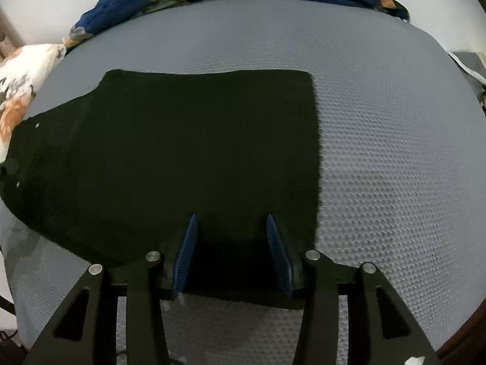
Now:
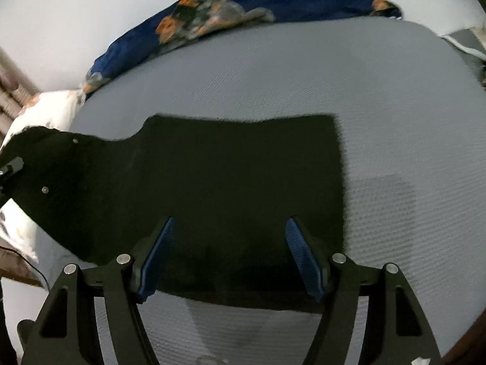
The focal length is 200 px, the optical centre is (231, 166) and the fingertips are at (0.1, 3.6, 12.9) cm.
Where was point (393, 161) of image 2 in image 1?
[376, 153]
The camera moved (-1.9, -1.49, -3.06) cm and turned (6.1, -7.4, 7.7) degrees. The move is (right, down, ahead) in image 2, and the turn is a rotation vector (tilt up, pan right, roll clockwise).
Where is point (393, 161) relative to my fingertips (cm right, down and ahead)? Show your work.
Match in image 1: (376, 153)
Lens distortion: too large to triangulate
Depth ≈ 16.6 cm
Right of the camera ≈ 17.9 cm
Down from the camera ≈ -0.5 cm
Offset = (right, down, depth) − fingertips = (17.9, -0.5, 16.6) − (0.1, 3.6, 12.9) = (17.8, -4.1, 3.7) cm
If I closed now, would that point be between the fingertips? no
